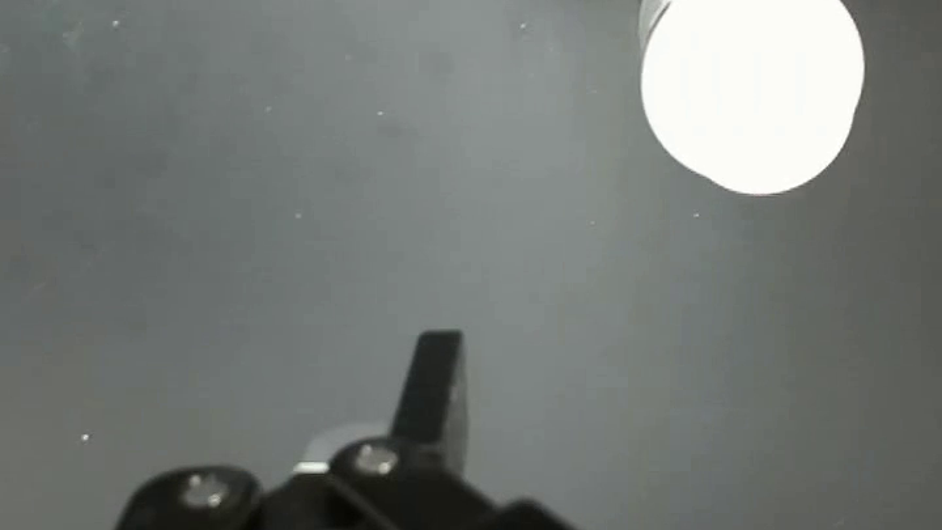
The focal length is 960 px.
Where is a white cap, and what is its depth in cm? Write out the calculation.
Pixel: (750, 33)
Edges: (643, 62), (862, 62)
Size in pixels = 862 - 643 = 219 px
Physical size ≈ 5.4 cm
Depth = focal length × physical size / size in pixels = 960 × 5.4 / 219 = 23.7 cm
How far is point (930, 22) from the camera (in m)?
0.316
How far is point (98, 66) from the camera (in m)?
0.339
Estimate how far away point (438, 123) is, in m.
0.341
